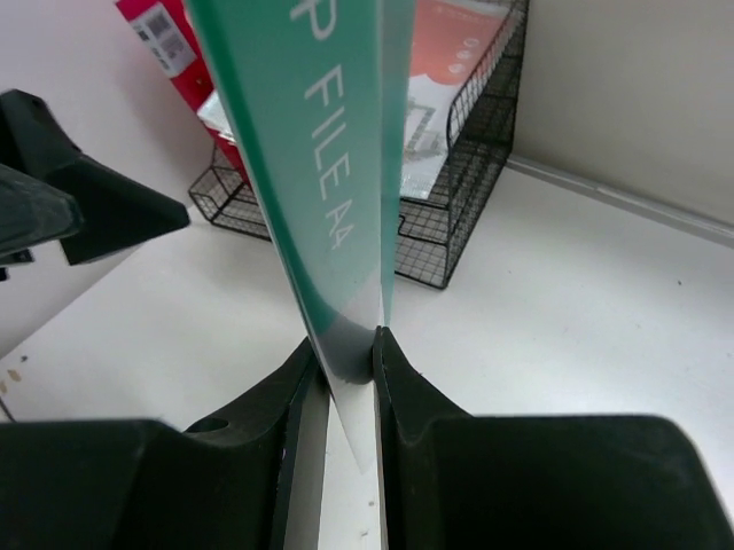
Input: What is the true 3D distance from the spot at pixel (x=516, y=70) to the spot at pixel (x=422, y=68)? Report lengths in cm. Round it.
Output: approx 20 centimetres
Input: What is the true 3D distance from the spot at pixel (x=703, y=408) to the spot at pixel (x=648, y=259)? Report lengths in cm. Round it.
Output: approx 19 centimetres
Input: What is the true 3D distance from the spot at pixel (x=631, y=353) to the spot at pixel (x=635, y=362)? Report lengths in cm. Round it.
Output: approx 1 centimetre
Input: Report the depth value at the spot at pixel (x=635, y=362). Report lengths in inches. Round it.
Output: It's about 19 inches away.
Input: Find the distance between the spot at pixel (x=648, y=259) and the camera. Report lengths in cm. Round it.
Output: About 55 centimetres.
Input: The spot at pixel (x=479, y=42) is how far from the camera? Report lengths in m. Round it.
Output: Estimated at 0.50 metres.
